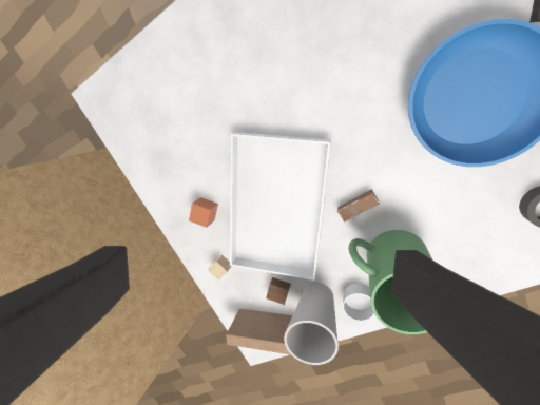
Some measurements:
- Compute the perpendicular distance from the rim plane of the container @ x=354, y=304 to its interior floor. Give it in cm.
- 2.3 centimeters
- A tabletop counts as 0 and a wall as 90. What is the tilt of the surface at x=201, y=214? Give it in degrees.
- 1 deg
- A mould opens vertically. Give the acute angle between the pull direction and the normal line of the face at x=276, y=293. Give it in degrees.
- 1 deg
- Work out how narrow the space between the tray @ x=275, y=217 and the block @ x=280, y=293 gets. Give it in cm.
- 2.2 centimeters
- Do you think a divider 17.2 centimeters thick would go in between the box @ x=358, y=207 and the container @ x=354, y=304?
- No
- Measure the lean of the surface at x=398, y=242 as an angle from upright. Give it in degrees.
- 0 deg
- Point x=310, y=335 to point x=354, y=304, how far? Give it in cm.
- 8.3 centimeters
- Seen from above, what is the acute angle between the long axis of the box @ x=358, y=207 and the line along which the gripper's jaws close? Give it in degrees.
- 36 deg
